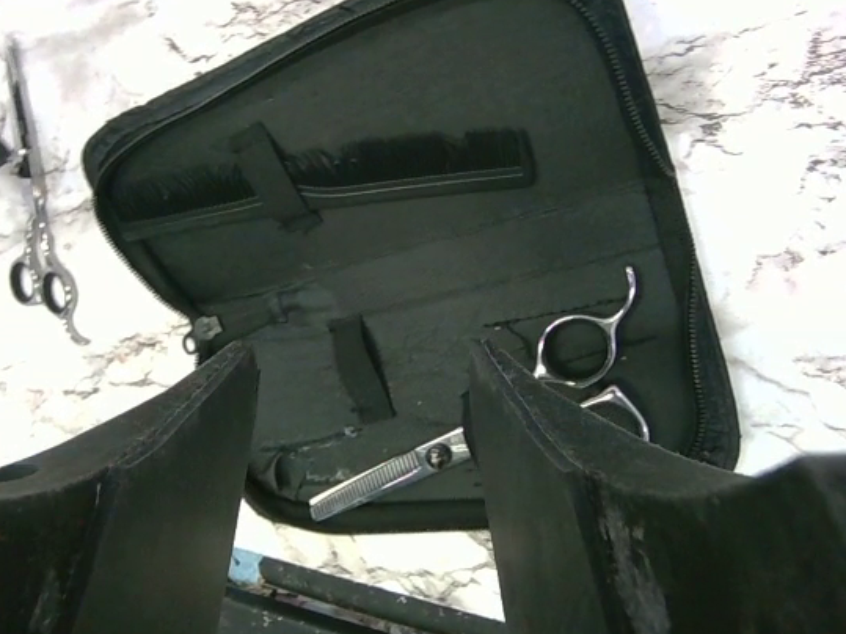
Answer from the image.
As viewed by the camera, the gripper fingers sit, relative to the open black case at column 396, row 255, on the left.
The correct sideways move for the gripper to line up with the comb at column 396, row 170 is to the right.
